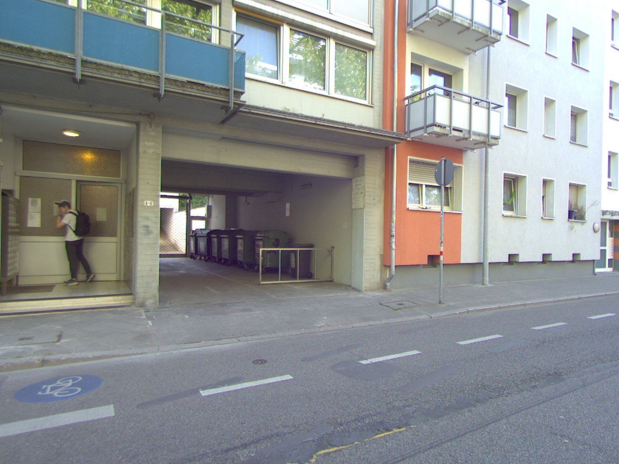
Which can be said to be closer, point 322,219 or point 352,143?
point 352,143

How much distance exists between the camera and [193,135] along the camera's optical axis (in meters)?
8.48

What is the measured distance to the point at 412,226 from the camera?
34.9ft

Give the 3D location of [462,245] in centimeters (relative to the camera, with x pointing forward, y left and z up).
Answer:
(1163, -455, -40)

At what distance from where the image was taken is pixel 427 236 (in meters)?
10.9

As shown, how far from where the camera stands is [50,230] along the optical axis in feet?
29.4

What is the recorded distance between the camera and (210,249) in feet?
59.8

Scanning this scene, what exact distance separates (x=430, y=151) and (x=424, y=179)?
781 mm

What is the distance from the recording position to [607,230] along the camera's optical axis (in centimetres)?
1673

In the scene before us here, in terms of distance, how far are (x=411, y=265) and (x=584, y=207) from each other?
8.90 metres

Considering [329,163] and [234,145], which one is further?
[329,163]

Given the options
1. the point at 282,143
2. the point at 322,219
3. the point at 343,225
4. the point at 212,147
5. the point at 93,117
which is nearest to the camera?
the point at 93,117

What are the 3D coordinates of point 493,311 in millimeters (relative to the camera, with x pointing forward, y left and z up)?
(8182, -3861, -1593)

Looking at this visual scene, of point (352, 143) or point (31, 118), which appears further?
point (352, 143)

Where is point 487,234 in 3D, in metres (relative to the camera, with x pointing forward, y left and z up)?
(12.15, -5.54, -0.07)

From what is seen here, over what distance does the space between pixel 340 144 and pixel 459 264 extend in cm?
531

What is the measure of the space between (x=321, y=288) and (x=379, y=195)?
2.78 metres

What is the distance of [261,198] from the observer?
50.7ft

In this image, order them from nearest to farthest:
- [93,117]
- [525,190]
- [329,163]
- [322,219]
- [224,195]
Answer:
[93,117]
[329,163]
[322,219]
[525,190]
[224,195]

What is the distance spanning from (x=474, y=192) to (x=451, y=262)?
220 centimetres

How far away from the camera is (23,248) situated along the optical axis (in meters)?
8.74

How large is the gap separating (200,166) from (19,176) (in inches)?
210

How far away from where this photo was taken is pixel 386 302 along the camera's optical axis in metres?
8.58
